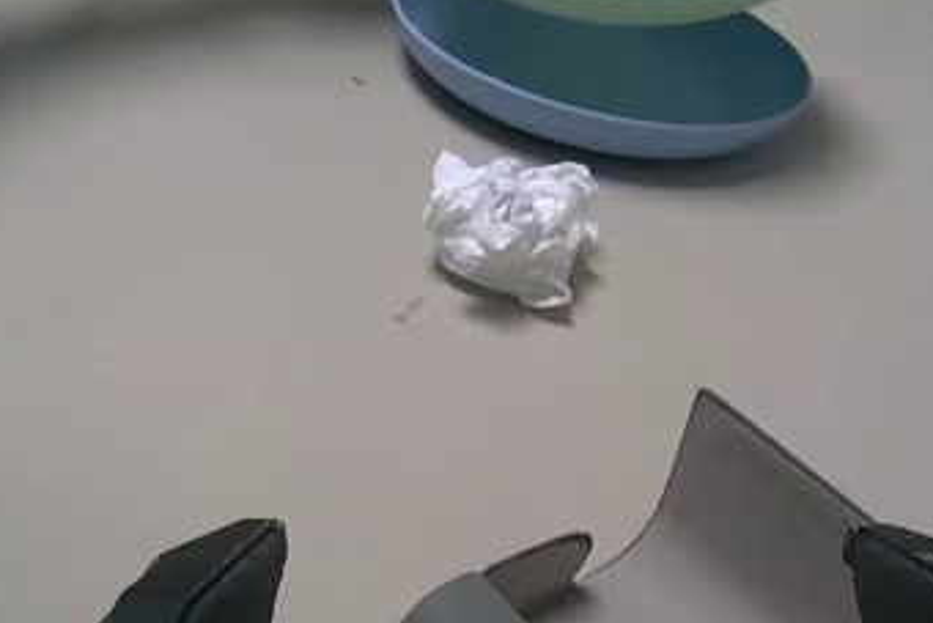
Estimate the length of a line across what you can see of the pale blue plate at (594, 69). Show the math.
Physical size ≈ 16.9 cm
Edge pixels: (402, 34), (799, 107)
Size in the image = √((799 - 402)² + (107 - 34)²) = 404 px
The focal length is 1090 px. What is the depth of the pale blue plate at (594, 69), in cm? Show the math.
Distance = focal length · physical size / size in the image = 1090 · 16.9 / 404 = 45.6 cm
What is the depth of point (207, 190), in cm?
36.5
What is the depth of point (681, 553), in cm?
27.2
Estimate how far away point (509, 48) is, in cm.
48.6
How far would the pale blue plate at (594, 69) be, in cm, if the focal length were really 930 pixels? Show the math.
Distance = focal length · physical size / size in the image = 930 · 16.9 / 404 = 38.9 cm
